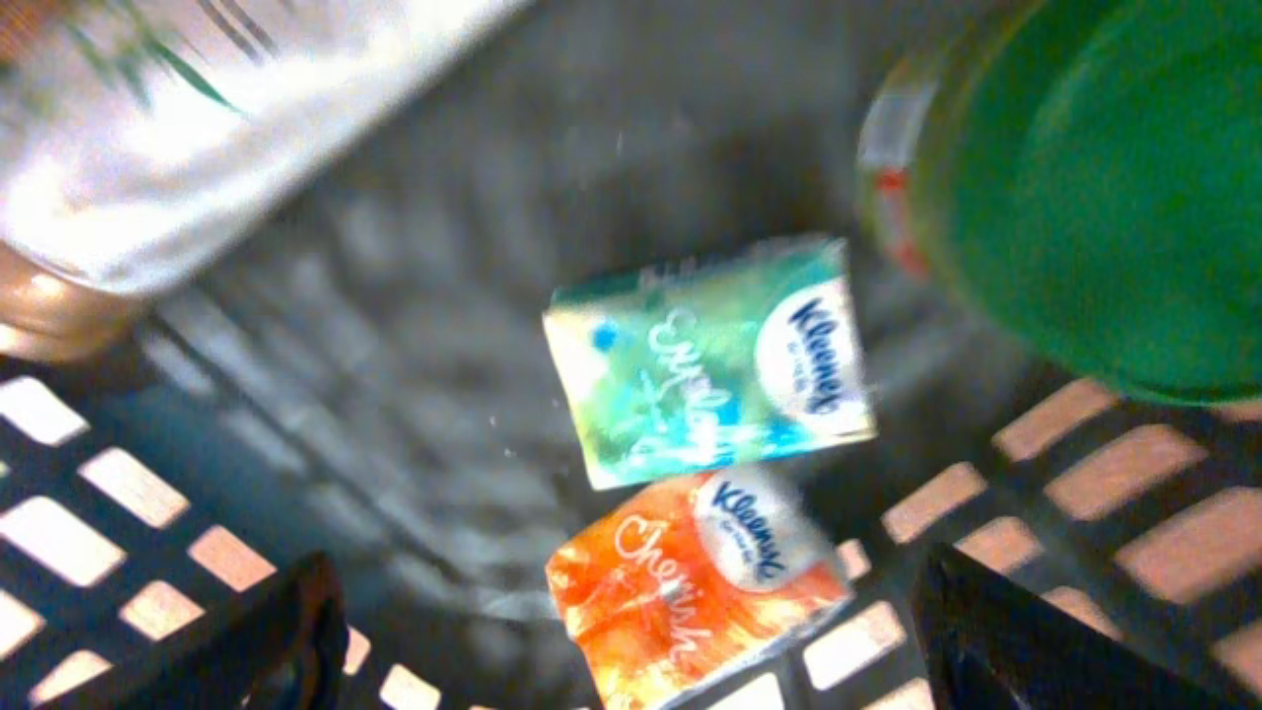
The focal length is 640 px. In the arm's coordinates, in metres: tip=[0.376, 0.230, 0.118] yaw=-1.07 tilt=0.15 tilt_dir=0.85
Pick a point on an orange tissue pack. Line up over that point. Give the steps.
Orange tissue pack: at (689, 580)
Going straight down, the gripper lands at: (643, 407)
Offset right in the picture ≈ 0.013 m
Offset up in the picture ≈ -0.048 m
Picture right, in the arm's axes = (cos(yaw), sin(yaw)) = (cos(-1.07), sin(-1.07)) = (0.480, -0.877)
Picture up, in the arm's axes = (-sin(yaw), cos(yaw)) = (0.877, 0.480)
Move = offset right × picture right + offset up × picture up = 0.013 × (0.480, -0.877) + (-0.048) × (0.877, 0.480) = (-0.036, -0.034) m
Target = tip + move = (0.376, 0.230) + (-0.036, -0.034) = (0.340, 0.196) m
Length of the move = √((-0.036)² + (-0.034)²) = 0.050 m
Lined up before moving (within 0.02 m)? 0.050 ≥ 0.02, so no
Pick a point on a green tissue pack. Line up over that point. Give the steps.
Green tissue pack: at (712, 385)
Going straight down, the gripper lands at: (643, 407)
Offset right in the picture ≈ 0.017 m
Offset up in the picture ≈ 0.007 m
Picture right, in the arm's axes = (cos(yaw), sin(yaw)) = (cos(-1.07), sin(-1.07)) = (0.480, -0.877)
Picture up, in the arm's axes = (-sin(yaw), cos(yaw)) = (0.877, 0.480)
Move = offset right × picture right + offset up × picture up = 0.017 × (0.480, -0.877) + 0.007 × (0.877, 0.480) = (0.014, -0.012) m
Target = tip + move = (0.376, 0.230) + (0.014, -0.012) = (0.390, 0.218) m
Length of the move = √(0.014² + (-0.012)²) = 0.018 m
Lined up before moving (within 0.02 m)? 0.018 < 0.02, so yes
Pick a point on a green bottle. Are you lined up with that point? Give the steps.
Green bottle: at (1105, 178)
Going straight down, the gripper lands at: (643, 407)
Offset right in the picture ≈ 0.064 m
Offset up in the picture ≈ 0.058 m
Picture right, in the arm's axes = (cos(yaw), sin(yaw)) = (cos(-1.07), sin(-1.07)) = (0.480, -0.877)
Picture up, in the arm's axes = (-sin(yaw), cos(yaw)) = (0.877, 0.480)
Move = offset right × picture right + offset up × picture up = 0.064 × (0.480, -0.877) + 0.058 × (0.877, 0.480) = (0.082, -0.028) m
Target = tip + move = (0.376, 0.230) + (0.082, -0.028) = (0.458, 0.202) m
Length of the move = √(0.082² + (-0.028)²) = 0.087 m
Lined up (within 0.02 m)? 0.087 ≥ 0.02, so no
